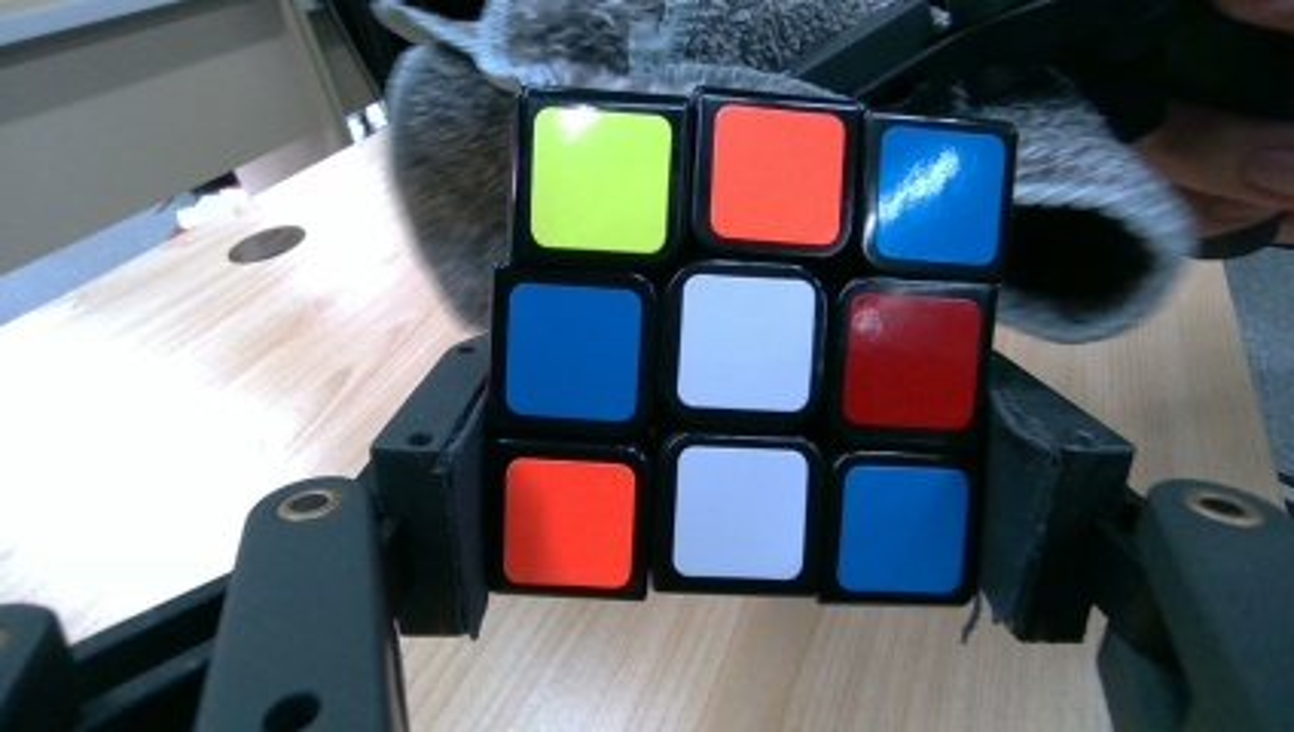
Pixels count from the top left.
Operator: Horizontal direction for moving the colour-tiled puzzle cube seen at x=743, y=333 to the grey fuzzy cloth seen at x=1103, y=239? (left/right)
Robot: Right.
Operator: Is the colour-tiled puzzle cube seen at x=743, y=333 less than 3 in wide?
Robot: Yes.
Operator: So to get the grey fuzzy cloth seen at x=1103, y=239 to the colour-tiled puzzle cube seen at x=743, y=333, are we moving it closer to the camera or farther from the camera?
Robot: Closer.
